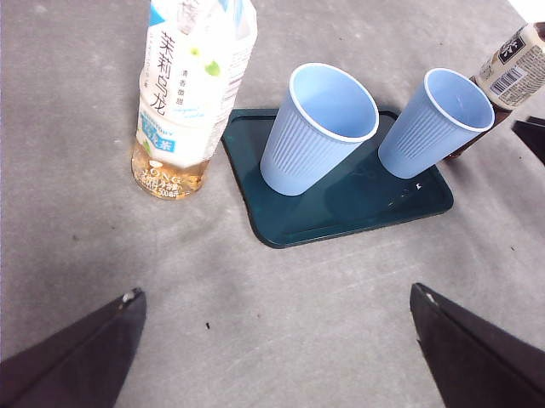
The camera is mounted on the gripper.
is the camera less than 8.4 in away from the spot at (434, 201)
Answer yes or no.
No
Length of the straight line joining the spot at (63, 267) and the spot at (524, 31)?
My estimate is 18.6 in.
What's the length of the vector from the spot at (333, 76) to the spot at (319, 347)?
About 9.3 in apart.
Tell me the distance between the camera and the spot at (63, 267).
It's 11.2 in away.
